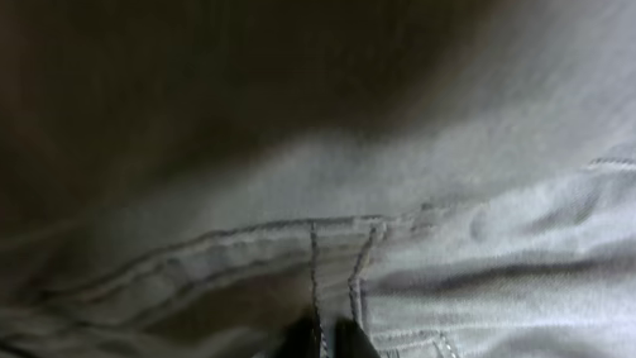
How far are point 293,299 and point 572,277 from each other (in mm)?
70

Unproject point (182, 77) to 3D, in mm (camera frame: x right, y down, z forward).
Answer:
(-20, -15, 63)

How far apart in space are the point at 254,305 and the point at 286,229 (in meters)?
0.019

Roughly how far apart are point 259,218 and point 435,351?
5.8 centimetres

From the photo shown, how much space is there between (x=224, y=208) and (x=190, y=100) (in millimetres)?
21

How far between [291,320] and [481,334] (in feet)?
0.160

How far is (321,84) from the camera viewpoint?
0.071 metres

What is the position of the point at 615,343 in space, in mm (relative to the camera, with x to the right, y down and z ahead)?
(82, 45, 108)

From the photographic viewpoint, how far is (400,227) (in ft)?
0.285

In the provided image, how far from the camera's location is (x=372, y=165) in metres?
0.079

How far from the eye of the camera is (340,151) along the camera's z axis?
0.076m

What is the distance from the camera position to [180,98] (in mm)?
64

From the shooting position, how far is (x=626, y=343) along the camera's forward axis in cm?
10.9

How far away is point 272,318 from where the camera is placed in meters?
0.089

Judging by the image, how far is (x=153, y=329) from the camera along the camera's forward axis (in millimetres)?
88

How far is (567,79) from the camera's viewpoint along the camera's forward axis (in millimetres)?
81

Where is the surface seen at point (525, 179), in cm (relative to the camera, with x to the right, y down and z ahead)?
(4.7, 0.0, 9.1)

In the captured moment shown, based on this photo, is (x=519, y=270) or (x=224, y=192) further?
(x=519, y=270)

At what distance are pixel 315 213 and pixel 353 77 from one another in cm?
2.6

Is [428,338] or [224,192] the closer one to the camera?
[224,192]
